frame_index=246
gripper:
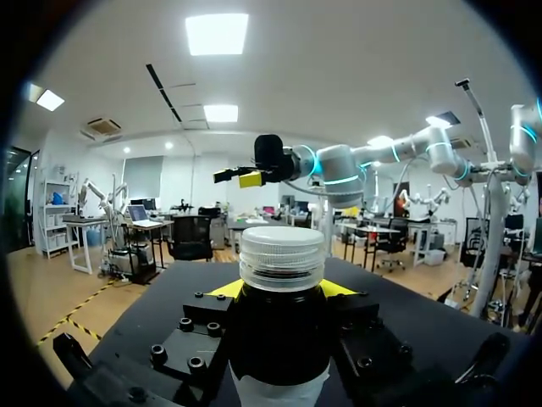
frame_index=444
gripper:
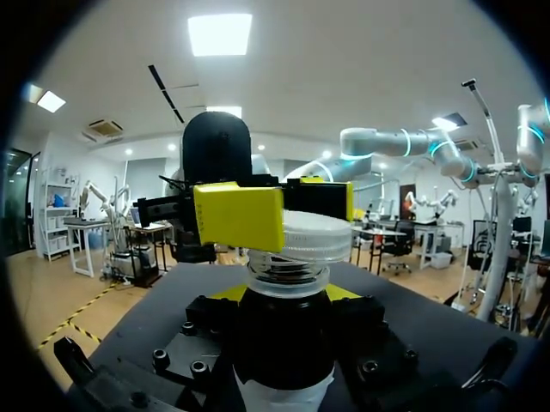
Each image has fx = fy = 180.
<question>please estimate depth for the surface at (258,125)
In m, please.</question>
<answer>around 3.08 m</answer>
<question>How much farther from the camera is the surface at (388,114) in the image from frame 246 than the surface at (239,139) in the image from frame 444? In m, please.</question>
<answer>2.09 m</answer>
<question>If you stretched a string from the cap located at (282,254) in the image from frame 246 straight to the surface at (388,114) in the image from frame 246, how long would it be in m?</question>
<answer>around 3.26 m</answer>
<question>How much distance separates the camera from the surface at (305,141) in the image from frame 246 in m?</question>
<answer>around 3.74 m</answer>
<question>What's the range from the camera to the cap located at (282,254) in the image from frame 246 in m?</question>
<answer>around 0.08 m</answer>
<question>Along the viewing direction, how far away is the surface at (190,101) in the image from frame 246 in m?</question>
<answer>around 2.06 m</answer>
